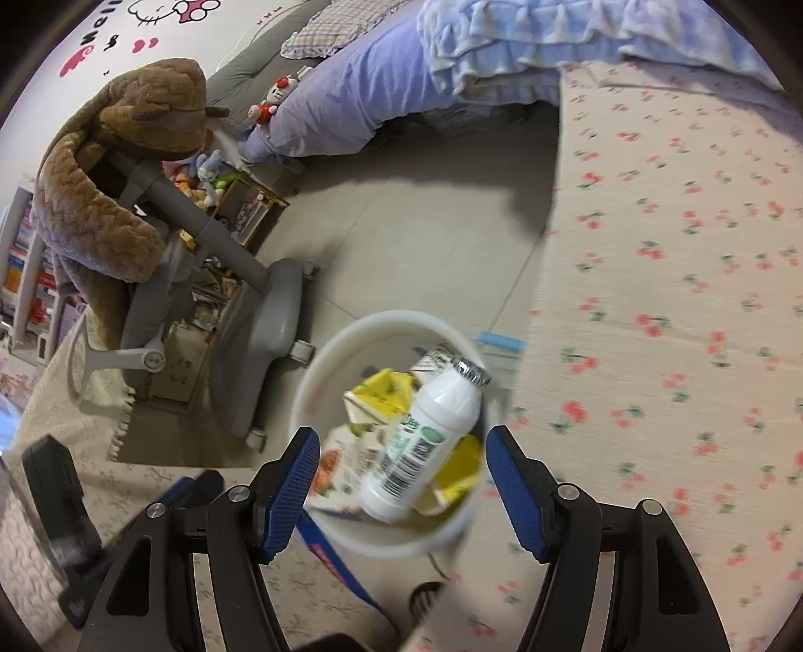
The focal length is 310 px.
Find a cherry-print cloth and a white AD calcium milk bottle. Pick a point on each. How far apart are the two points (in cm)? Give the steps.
Cherry-print cloth: at (662, 376), depth: about 11.0 cm
White AD calcium milk bottle: at (444, 411), depth: about 16.1 cm
Offset in the image plane: about 10.4 cm
Depth offset = 16.1 - 11.0 = 5.1 cm
Distance = sqrt(offset in the image plane^2 + depth offset^2) = sqrt(10.4^2 + 5.1^2) = 11.6 cm
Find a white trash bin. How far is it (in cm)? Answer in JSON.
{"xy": [391, 338], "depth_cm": 26.2}
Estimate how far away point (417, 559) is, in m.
0.457
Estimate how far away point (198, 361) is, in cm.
132.9
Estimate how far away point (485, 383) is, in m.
0.163
